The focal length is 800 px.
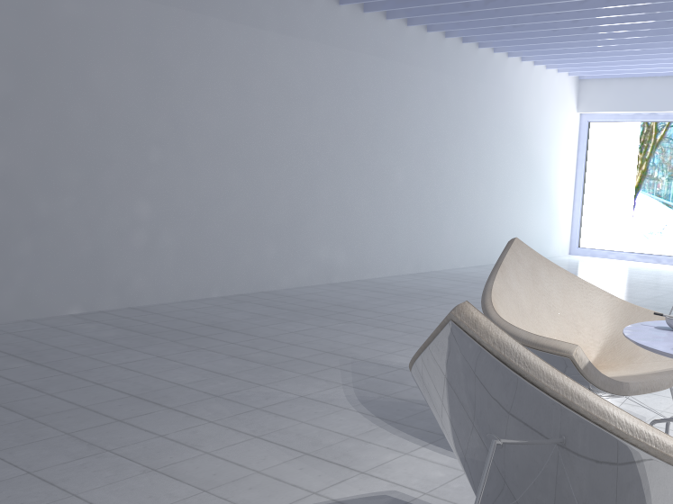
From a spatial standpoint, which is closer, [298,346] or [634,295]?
[298,346]

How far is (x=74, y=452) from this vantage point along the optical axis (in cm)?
274

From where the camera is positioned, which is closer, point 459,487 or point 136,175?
point 459,487

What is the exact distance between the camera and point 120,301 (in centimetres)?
553

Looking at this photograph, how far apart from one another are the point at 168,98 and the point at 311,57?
5.20 ft

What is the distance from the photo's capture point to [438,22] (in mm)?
7596

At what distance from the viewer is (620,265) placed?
10.2 meters

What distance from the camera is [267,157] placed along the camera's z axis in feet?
21.3

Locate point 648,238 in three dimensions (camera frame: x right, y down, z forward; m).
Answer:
(4.83, -0.20, 12.32)

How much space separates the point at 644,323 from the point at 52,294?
3.75m

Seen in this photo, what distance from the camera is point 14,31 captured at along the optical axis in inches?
188

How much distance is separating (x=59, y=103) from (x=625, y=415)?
4441mm

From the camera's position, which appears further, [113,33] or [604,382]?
[113,33]

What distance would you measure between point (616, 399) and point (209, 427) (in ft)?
6.31

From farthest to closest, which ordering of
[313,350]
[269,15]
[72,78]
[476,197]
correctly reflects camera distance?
[476,197], [269,15], [72,78], [313,350]

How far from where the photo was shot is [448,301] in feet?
21.3

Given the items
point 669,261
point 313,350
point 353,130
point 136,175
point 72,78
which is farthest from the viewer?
point 669,261

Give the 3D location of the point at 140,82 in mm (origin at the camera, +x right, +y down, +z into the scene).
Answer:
(-1336, -1154, 5489)

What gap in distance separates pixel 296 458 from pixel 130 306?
313 centimetres

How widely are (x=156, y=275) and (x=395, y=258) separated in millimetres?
2976

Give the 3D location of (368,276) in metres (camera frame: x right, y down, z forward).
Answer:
(0.31, 0.24, 7.72)

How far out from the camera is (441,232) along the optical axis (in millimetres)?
8688

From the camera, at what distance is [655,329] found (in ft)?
8.45
